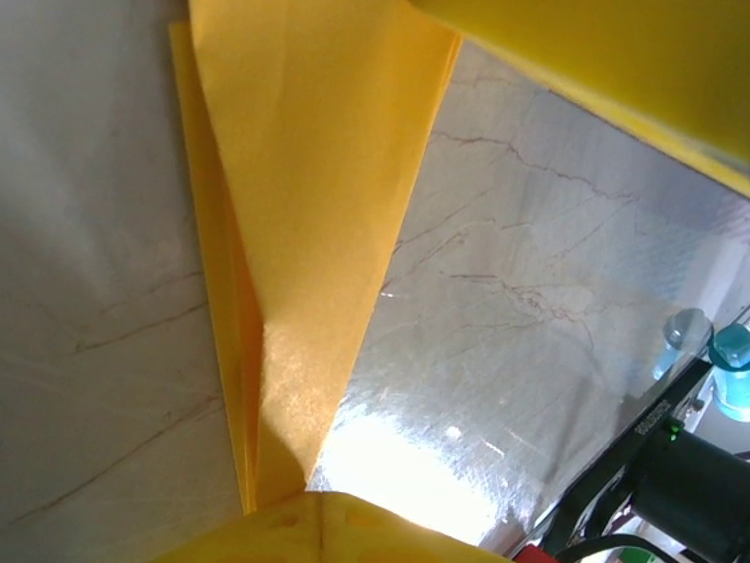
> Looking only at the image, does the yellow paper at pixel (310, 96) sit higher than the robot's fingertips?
yes
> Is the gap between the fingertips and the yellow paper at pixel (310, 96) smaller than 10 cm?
yes
